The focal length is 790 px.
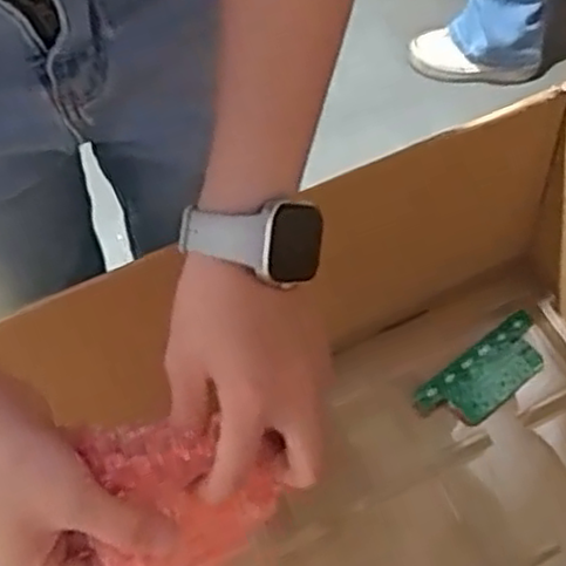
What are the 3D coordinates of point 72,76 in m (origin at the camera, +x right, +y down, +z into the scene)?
(-0.114, -0.113, 0.448)

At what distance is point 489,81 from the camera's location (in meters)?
1.480

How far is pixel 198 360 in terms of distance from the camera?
37.6 cm

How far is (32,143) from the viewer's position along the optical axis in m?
0.486

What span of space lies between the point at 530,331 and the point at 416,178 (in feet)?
0.599

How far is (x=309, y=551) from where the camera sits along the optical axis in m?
0.686

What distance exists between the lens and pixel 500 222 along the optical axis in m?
0.736

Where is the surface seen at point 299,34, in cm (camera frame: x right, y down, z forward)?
(0.8, -11.0, 35.2)

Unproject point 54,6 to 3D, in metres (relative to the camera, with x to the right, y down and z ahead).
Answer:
(-0.102, -0.125, 0.369)

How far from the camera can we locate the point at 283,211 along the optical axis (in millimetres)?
365

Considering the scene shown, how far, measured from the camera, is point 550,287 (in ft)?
2.310

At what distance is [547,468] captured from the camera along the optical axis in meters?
0.825

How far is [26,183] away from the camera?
534 mm

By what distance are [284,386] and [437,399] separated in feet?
1.124
